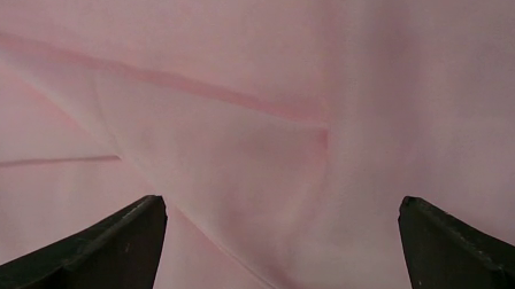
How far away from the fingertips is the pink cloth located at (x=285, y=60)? 7.0cm
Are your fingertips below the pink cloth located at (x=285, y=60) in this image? yes
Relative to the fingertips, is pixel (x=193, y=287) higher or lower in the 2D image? lower
